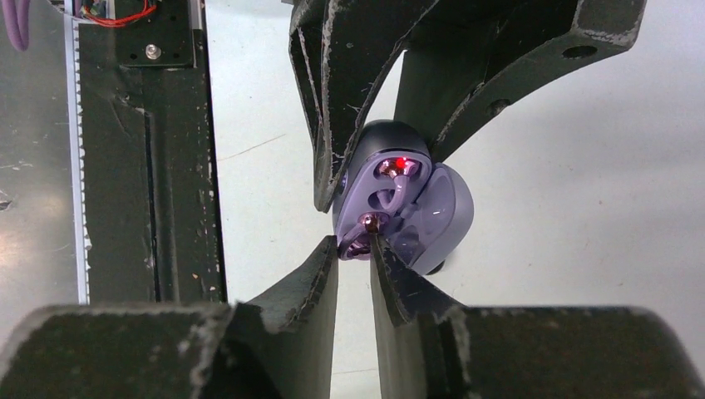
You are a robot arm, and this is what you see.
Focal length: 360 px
**For this image, determine the depth of the point at (36, 108).**
roughly 34.1 cm

**Say the depth of the point at (569, 61).**
roughly 9.6 cm

**Is the point at (452, 74) out past 5 cm from the camera? (Y/N)**
Y

**I need to know which is nearer the camera, the point at (249, 366) or the point at (323, 201).**
the point at (249, 366)

**Which of the point at (502, 59) and the point at (416, 135) is at the greater distance from the camera?**
the point at (416, 135)

**Could you tell me how far apart the point at (416, 135) and the point at (36, 108) really are?**
roughly 39.7 cm

